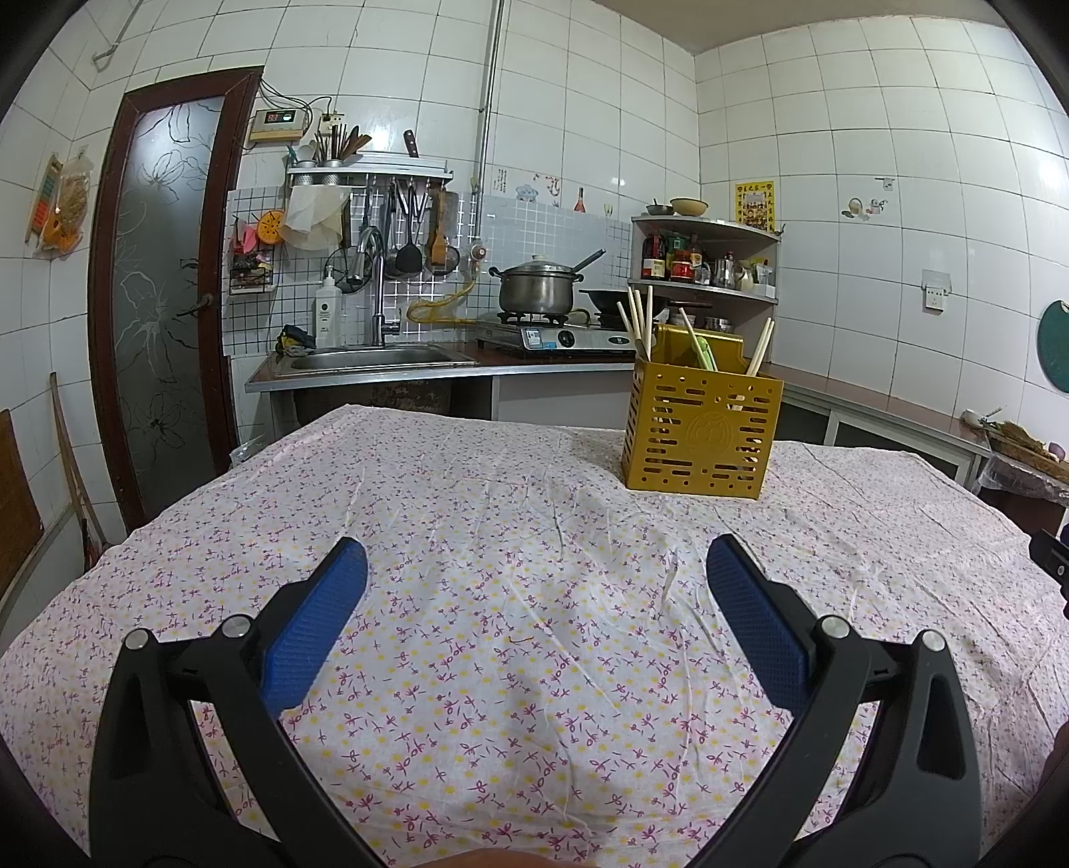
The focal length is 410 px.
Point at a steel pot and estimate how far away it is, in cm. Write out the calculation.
Location: (540, 284)
Edges: (546, 260), (553, 315)
Size in pixels = √((553 − 546)² + (315 − 260)²) = 55 px
Physical size ≈ 17.7 cm
Depth = focal length × physical size ÷ size in pixels = 410 × 17.7 ÷ 55 = 131.9 cm
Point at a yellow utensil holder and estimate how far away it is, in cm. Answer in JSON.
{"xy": [699, 429], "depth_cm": 38.7}
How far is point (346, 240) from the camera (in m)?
1.217
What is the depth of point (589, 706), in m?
0.164
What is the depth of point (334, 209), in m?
1.072
